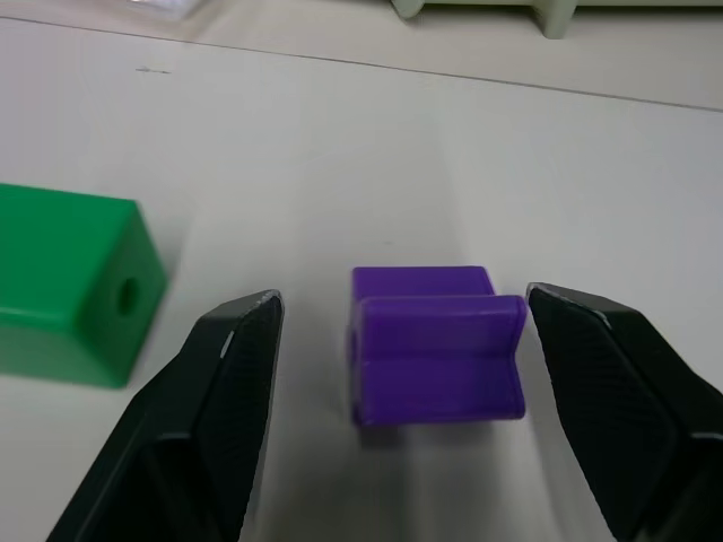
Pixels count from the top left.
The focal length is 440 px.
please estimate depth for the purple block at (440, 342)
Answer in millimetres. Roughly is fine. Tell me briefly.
Around 81 millimeters.

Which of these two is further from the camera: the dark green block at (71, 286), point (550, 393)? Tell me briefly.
It's point (550, 393).

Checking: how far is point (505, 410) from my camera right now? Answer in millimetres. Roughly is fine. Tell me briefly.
78 millimeters.

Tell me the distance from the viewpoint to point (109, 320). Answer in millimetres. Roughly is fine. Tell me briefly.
Looks like 83 millimeters.

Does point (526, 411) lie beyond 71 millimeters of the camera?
Yes

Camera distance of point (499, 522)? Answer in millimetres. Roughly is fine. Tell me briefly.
85 millimeters from the camera.

